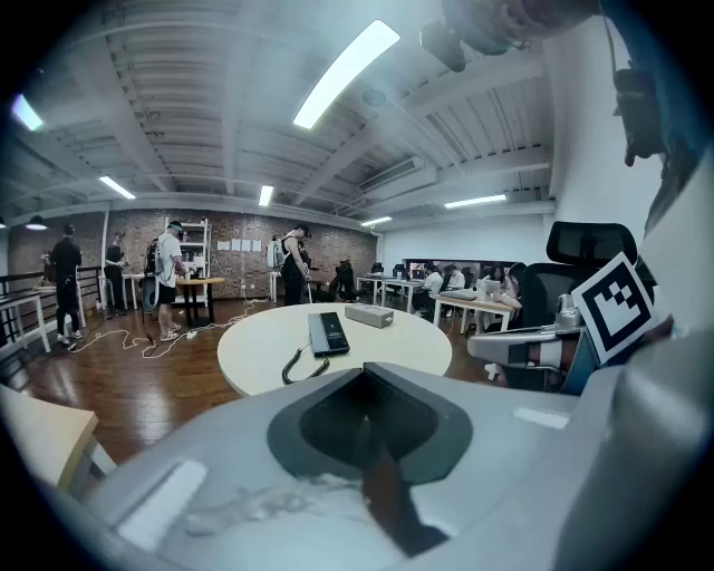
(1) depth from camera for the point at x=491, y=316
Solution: Roughly 2.07 m from the viewpoint.
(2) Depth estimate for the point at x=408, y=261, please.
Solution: Around 5.62 m.
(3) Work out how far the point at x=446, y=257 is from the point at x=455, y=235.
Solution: 0.67 m
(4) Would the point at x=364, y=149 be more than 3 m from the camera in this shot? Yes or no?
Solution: No.
